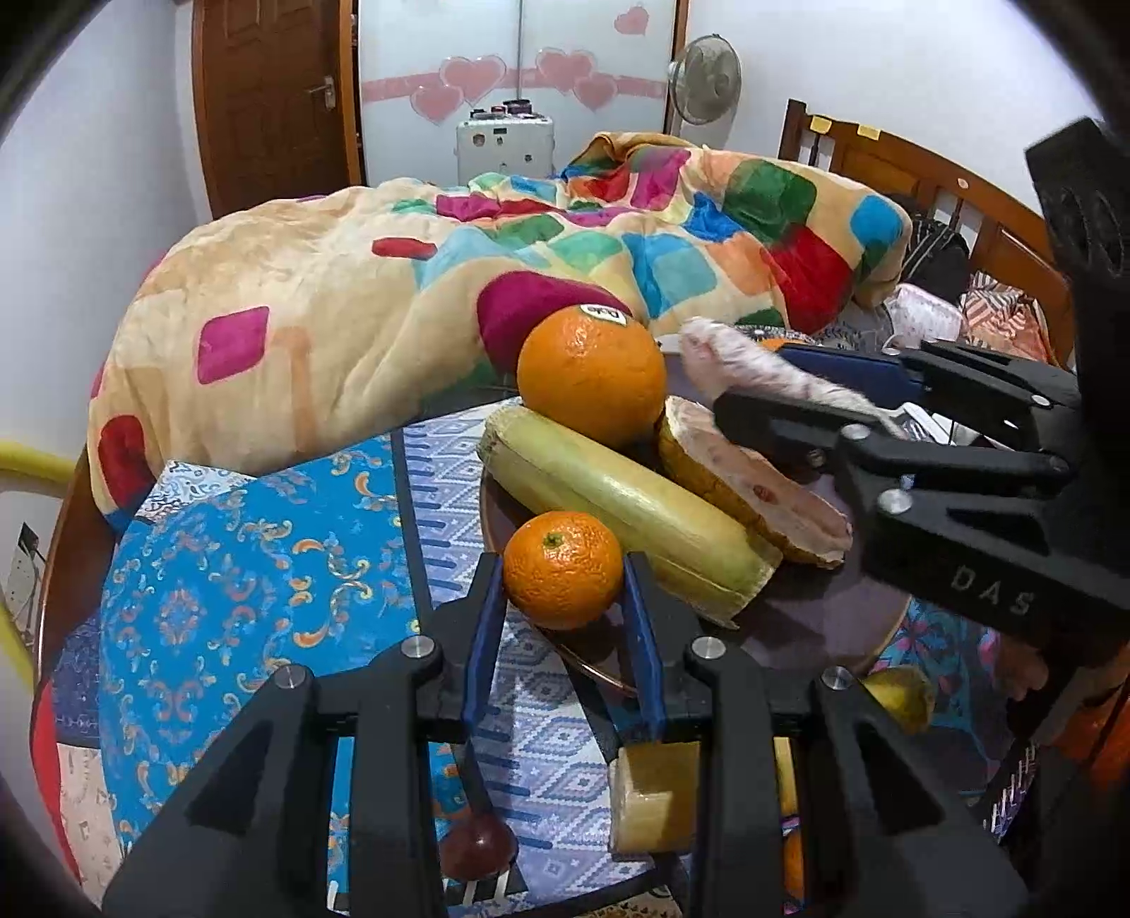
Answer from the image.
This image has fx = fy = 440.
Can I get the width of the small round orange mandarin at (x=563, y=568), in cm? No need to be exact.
I'd say 3 centimeters.
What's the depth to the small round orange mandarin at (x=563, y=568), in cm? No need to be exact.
11 centimeters from the camera.
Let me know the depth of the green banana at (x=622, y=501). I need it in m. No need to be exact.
The depth is 0.14 meters.
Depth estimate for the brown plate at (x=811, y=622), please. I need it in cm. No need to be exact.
Close to 14 centimeters.
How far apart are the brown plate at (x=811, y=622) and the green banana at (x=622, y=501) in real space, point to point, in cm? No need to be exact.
My estimate is 9 centimeters.
